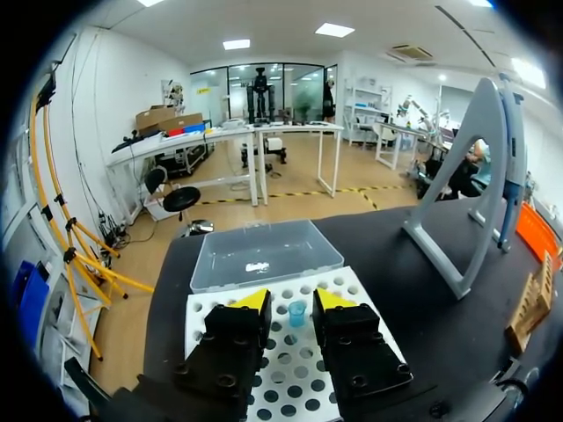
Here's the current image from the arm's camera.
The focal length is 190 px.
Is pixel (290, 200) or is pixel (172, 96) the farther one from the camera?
pixel (172, 96)
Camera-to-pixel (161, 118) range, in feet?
6.6 ft
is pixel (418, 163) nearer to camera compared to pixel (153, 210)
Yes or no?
no
